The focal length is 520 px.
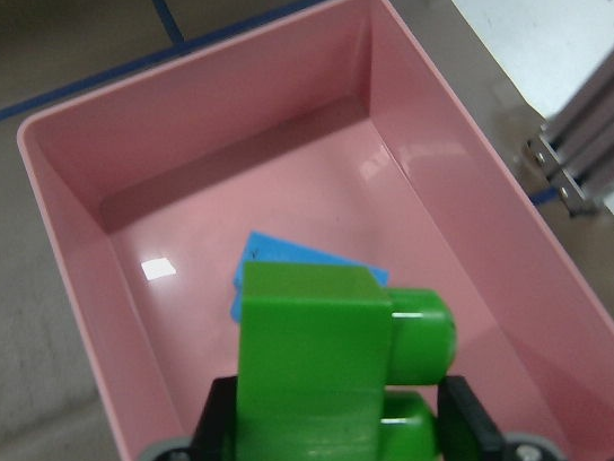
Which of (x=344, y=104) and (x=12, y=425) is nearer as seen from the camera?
(x=12, y=425)

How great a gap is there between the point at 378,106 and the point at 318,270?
0.280 meters

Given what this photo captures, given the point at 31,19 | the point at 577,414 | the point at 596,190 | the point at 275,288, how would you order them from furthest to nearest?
the point at 31,19, the point at 596,190, the point at 577,414, the point at 275,288

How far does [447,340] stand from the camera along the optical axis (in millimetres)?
139

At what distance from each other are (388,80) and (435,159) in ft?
0.217

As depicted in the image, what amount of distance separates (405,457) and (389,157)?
0.979 feet

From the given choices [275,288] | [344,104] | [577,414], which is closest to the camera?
[275,288]

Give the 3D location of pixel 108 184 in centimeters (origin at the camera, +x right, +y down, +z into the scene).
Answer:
(-14.4, -3.3, 37.8)

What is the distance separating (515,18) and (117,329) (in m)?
0.502

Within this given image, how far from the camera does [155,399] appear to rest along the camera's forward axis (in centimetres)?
31.4

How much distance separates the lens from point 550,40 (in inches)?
21.54

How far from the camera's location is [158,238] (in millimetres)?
382

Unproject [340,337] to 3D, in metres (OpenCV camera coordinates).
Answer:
(0.008, 0.026, 0.127)

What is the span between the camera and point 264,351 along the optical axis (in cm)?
12.6

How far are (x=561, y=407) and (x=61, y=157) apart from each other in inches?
13.89

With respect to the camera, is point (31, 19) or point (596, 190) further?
point (31, 19)

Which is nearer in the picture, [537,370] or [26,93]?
[537,370]

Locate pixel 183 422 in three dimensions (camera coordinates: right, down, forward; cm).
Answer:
(-7.9, 12.3, 34.0)

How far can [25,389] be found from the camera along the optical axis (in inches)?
13.67

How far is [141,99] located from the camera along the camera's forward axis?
1.062ft

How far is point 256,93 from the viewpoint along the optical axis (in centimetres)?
37.2

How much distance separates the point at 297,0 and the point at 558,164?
26.3cm

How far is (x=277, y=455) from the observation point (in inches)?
5.15
